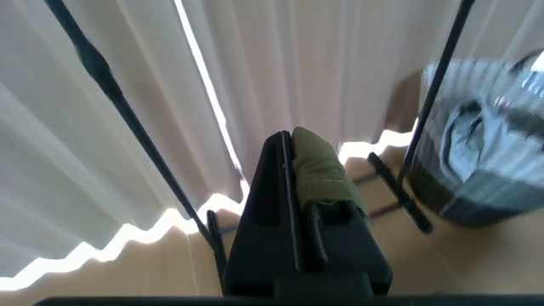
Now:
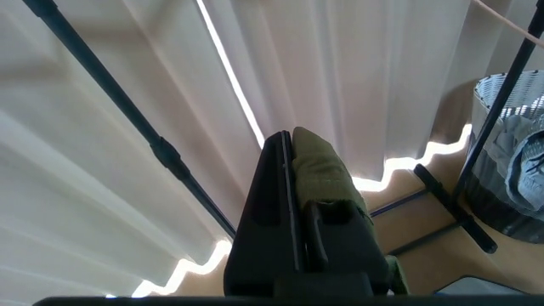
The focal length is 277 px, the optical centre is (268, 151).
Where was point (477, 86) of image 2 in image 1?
[424, 72]
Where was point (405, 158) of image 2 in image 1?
[361, 142]
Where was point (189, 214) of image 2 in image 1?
[135, 172]
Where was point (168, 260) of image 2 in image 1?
[111, 224]
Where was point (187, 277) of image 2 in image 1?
[130, 245]
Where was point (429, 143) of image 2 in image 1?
[384, 131]
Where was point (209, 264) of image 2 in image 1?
[154, 231]
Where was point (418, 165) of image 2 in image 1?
[372, 153]
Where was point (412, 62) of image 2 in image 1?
[364, 34]
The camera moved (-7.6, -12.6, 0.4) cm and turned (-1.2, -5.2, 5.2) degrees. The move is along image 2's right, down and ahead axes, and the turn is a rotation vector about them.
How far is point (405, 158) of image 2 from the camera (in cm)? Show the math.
Match in image 1: (361, 142)
Lens distortion: small
Corrected for the turn = (361, 142) rotated by (1.2, 5.2, -5.2) degrees = (389, 126)
Shift in y = 126 - 158 = -32 px
Pixels from centre = 126 - 151 = -25 px
Depth = (focal length * move down - pixels from centre * move ahead) / shift = (277 * (-12.6) - (-25) * 0.4) / (-32) = (-3490.2 - (-10)) / (-32) = -3480.2 / (-32) = 108.8 cm
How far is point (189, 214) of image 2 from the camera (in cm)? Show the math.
Match in image 1: (135, 172)
Lens distortion: small
Corrected for the turn = (135, 172) rotated by (1.2, 5.2, -5.2) degrees = (167, 176)
Shift in y = 176 - 214 = -38 px
Pixels from centre = 176 - 151 = 25 px
Depth = (focal length * move down - pixels from centre * move ahead) / shift = (277 * (-12.6) - 25 * 0.4) / (-38) = (-3490.2 - 10) / (-38) = -3500.2 / (-38) = 92.1 cm
